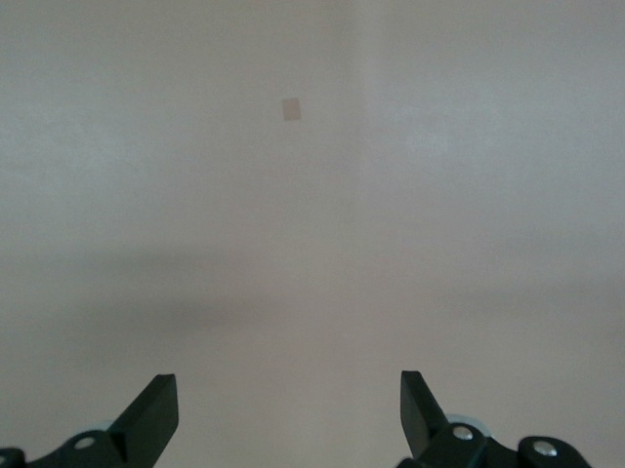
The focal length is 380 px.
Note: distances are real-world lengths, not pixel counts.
**How far is point (269, 40) from point (404, 32)?**
19 centimetres

**Which object, point (107, 204) or point (550, 444), has more distance to the camera?**
point (107, 204)

**Camera distance of point (46, 423)?**
58 centimetres

**Could you work out the distance between point (550, 444) and point (151, 128)?**
56 centimetres

**Does the gap between the lens and point (151, 128) exceed 30 centimetres?**
yes

**Is point (269, 40) less than 20 centimetres out from the lens?**
no

